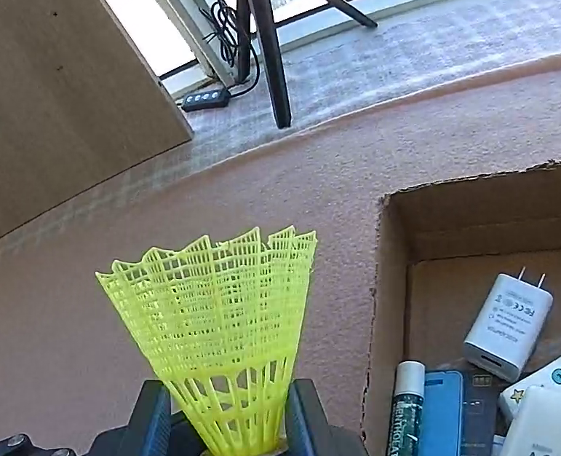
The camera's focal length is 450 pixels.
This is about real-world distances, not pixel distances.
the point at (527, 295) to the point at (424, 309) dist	0.07 m
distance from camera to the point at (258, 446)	0.10 m
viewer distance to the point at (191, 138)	0.50 m
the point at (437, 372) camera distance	0.22 m
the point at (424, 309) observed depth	0.26 m
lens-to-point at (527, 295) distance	0.21 m
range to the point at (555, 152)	0.29 m
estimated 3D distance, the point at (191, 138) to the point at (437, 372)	0.38 m
